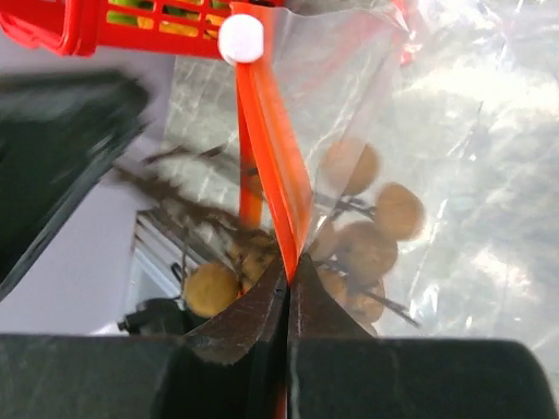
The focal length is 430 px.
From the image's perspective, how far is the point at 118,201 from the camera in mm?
781

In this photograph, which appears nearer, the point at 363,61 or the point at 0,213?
the point at 0,213

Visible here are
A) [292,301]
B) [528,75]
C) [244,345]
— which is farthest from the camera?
[528,75]

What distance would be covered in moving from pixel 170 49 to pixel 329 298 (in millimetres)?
389

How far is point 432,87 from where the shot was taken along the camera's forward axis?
0.377 metres

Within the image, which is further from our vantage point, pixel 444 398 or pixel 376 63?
pixel 376 63

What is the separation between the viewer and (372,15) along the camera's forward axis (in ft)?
1.368

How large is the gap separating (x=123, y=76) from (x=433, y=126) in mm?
315

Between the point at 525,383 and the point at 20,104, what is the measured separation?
125 mm

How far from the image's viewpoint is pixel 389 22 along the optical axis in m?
0.406

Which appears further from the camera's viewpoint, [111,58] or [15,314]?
[15,314]

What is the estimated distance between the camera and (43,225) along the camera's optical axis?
133 mm

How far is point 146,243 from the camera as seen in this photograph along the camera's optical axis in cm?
79.1

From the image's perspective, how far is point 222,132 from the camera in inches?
24.16

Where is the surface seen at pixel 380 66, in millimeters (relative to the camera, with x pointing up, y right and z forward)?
(142, 100, 418)

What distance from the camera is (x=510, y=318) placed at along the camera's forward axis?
0.336 metres

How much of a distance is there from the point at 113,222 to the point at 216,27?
1.520ft

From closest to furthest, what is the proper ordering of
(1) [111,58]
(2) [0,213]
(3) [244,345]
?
(3) [244,345] < (2) [0,213] < (1) [111,58]

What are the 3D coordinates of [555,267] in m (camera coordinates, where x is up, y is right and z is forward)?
(-0.044, 0.209, 0.311)

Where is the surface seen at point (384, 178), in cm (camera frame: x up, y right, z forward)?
(3.1, 10.4, 41.9)

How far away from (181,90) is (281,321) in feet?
2.141

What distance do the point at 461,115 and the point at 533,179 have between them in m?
0.081

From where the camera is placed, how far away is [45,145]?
0.120 metres
